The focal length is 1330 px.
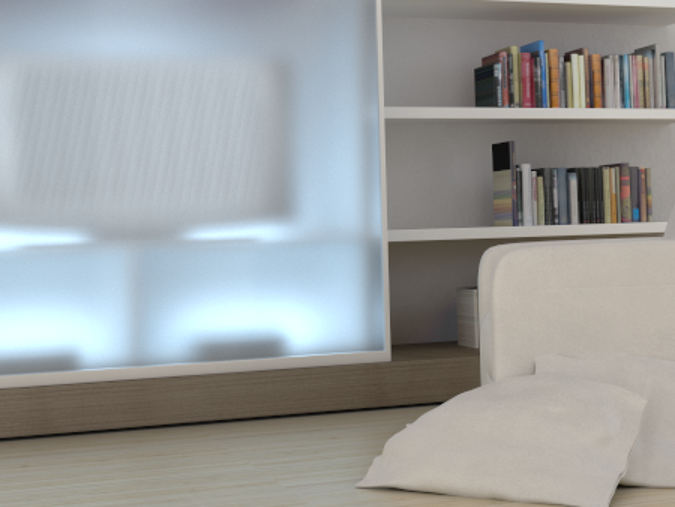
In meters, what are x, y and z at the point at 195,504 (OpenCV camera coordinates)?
(-0.33, 0.58, 3.21)

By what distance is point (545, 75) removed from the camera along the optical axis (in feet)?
17.3

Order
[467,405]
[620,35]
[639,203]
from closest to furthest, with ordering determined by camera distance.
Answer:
[467,405], [639,203], [620,35]

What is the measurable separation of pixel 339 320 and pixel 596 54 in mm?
1585

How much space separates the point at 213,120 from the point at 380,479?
67.7 inches

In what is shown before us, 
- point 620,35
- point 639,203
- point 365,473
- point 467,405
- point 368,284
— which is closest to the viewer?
point 467,405

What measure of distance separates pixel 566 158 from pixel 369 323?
1.45 meters

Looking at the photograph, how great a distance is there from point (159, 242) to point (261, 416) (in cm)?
68

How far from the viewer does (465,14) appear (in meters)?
5.43

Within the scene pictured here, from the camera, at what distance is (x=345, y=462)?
12.1 feet

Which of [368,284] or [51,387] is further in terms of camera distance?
[368,284]

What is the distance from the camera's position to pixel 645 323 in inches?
132

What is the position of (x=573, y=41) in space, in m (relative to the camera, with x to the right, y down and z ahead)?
(1.03, -0.93, 5.72)

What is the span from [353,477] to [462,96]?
8.18 feet

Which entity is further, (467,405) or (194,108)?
(194,108)

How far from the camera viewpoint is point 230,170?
4.61 meters

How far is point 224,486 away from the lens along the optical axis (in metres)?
3.42

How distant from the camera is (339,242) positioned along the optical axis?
4.71 m

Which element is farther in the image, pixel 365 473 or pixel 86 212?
pixel 86 212

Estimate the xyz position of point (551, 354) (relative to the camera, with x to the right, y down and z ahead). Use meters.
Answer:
(0.54, 0.26, 3.37)

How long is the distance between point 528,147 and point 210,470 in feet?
8.26

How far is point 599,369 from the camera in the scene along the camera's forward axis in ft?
11.0

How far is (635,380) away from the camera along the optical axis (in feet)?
10.8
